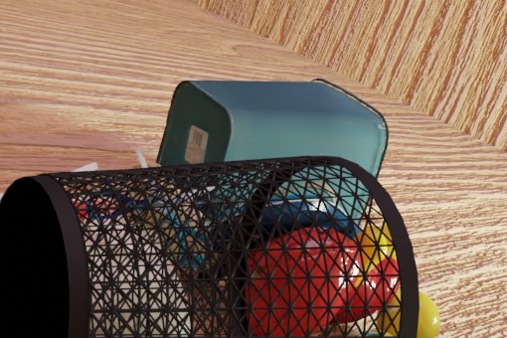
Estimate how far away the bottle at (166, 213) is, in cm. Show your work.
Edge pixels: (135, 176), (219, 257)
Actual span across the line of sight ≈ 11.4 cm
Span in the image = √((219 − 135)² + (257 − 176)²) = 117 px
Focal length ≈ 910 px
Distance from the camera = focal length × actual span ÷ span in the image = 910 × 11.4 ÷ 117 = 88.7 cm
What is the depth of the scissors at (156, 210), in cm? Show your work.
Edge pixels: (89, 201), (208, 261)
Actual span across the line of sight ≈ 11.7 cm
Span in the image = √((208 − 89)² + (261 − 201)²) = 133 px
Distance from the camera = focal length × actual span ÷ span in the image = 910 × 11.7 ÷ 133 = 80.1 cm
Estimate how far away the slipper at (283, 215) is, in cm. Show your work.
Edge pixels: (208, 234), (355, 221)
Actual span across the line of sight ≈ 15.3 cm
Span in the image = √((355 − 208)² + (234 − 221)²) = 148 px
Distance from the camera = focal length × actual span ÷ span in the image = 910 × 15.3 ÷ 148 = 94.1 cm
